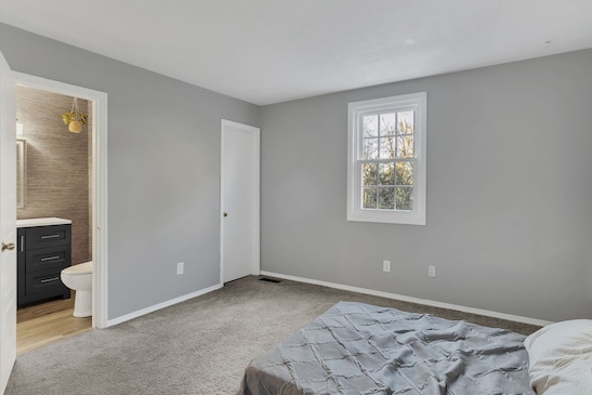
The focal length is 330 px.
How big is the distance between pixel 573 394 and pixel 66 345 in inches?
134

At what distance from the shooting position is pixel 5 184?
2267mm

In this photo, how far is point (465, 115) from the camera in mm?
3386

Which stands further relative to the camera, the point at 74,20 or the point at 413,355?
the point at 74,20

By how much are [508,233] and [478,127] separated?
1102mm

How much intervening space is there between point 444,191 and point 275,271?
8.56 feet

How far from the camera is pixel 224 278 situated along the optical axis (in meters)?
4.61

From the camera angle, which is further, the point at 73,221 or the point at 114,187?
the point at 73,221

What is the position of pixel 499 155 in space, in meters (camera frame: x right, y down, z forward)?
(2.03, -0.42, 3.23)

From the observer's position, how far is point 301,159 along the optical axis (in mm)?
4580

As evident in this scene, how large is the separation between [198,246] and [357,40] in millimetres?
2919

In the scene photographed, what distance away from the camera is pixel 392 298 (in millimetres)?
3881

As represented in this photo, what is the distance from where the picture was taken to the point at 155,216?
363 centimetres

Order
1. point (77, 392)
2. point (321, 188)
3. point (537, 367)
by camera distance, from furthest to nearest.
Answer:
point (321, 188), point (77, 392), point (537, 367)

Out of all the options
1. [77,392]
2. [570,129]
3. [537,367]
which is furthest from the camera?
[570,129]

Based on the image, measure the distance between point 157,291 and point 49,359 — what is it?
1.12 m

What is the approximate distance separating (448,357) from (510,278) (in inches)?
77.0

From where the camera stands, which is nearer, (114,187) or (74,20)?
(74,20)

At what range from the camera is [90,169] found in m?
4.77

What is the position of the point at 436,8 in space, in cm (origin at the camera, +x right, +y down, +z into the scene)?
(96, -130, 220)

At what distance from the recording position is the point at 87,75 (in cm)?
303

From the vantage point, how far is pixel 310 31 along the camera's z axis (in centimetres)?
258

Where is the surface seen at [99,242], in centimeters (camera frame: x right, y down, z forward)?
(-183, 42, 317)
